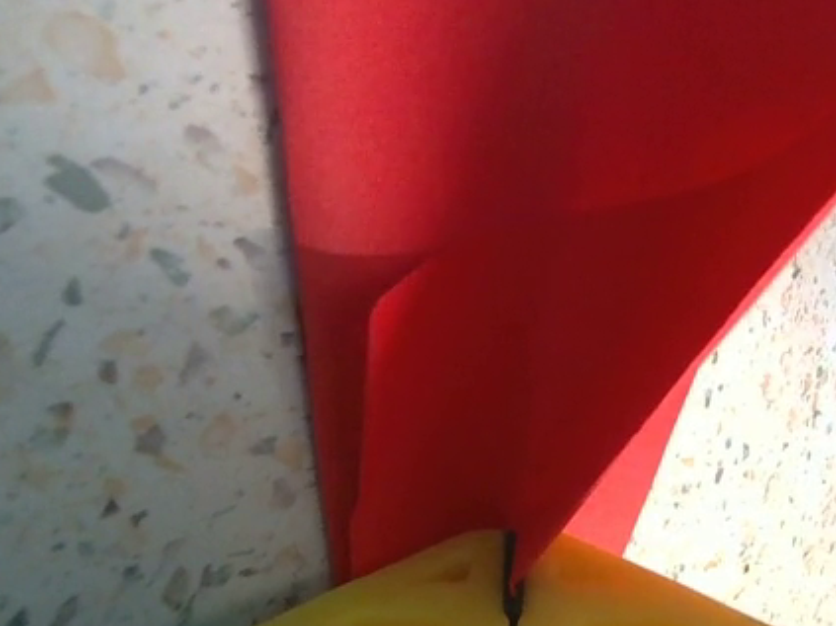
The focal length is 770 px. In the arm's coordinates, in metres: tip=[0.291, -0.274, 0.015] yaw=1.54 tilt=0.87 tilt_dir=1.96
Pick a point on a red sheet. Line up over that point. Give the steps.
Red sheet: at (593, 60)
Spot straight below the gripper: (485, 559)
Error right in the image ≈ 0.005 m
Error up in the image ≈ 0.060 m
Image right, in the arm's axes = (cos(yaw), sin(yaw)) = (cos(1.54), sin(1.54)) = (0.031, 1.000)
Image up, in the arm's axes = (-sin(yaw), cos(yaw)) = (-1.000, 0.031)
Move = error right * image right + error up * image up = 0.005 * (0.031, 1.000) + 0.060 * (-1.000, 0.031) = (-0.060, 0.007) m
Goal = tip + move = (0.291, -0.274) + (-0.060, 0.007) = (0.231, -0.267) m
Distance to move = sqrt((-0.060)^2 + 0.007^2) = 0.060 m
Lined up to begin with (within 0.02 m)? 0.060 >= 0.02, so no
